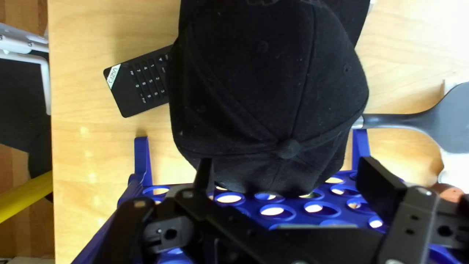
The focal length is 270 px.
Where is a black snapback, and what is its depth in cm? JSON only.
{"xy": [271, 80], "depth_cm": 18.1}
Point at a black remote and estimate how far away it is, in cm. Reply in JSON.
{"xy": [141, 86], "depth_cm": 28.5}
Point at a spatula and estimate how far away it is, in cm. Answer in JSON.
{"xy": [451, 115], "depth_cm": 29.7}
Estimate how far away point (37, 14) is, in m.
0.988
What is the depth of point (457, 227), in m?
0.112
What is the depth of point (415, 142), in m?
0.342
